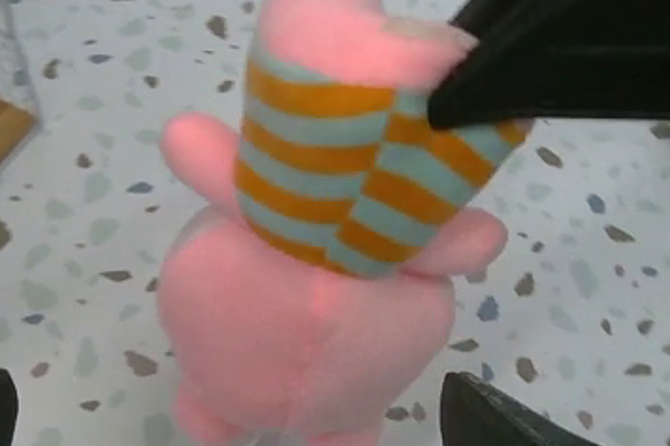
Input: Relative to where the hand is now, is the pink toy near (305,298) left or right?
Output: Right
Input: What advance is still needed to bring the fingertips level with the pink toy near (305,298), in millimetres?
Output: Roughly 71 mm
